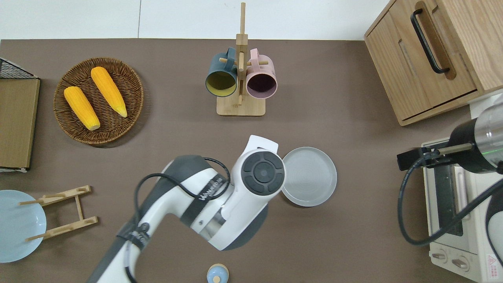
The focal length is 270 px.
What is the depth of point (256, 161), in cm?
40.9
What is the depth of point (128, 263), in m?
0.358
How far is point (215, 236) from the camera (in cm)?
42.1
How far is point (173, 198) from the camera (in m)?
0.416
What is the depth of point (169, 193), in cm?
41.5
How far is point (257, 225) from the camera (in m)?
0.437
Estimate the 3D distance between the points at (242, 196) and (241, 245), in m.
0.088
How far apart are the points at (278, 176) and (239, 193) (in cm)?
6.3
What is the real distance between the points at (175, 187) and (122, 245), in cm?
10.2
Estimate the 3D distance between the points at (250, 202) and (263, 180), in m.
0.039
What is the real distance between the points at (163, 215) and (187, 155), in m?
0.101
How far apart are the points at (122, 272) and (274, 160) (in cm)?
25.2
